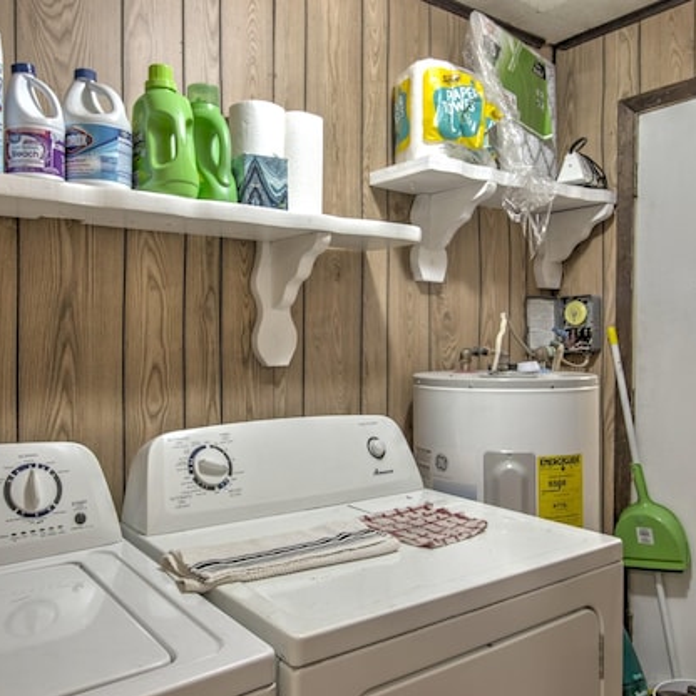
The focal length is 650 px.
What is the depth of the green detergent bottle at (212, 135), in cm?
136.3
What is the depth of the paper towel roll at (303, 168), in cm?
152.0
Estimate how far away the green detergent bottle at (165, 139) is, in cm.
129.6
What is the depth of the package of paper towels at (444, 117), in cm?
177.0
